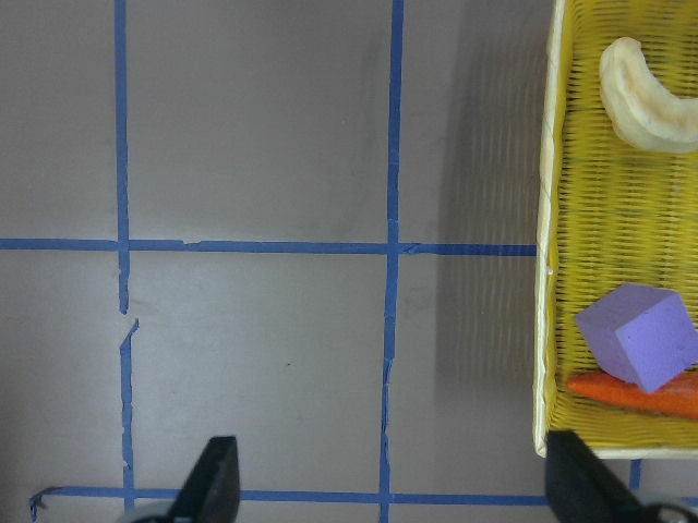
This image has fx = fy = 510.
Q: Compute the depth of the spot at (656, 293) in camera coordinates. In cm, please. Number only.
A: 40.3
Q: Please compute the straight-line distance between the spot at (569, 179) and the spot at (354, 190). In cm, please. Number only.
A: 19.0
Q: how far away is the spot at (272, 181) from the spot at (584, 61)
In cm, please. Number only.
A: 29.1
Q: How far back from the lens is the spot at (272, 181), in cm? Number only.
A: 45.6
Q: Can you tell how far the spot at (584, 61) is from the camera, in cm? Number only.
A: 43.7
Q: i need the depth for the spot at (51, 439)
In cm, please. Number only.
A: 48.5
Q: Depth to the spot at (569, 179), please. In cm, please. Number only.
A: 44.7
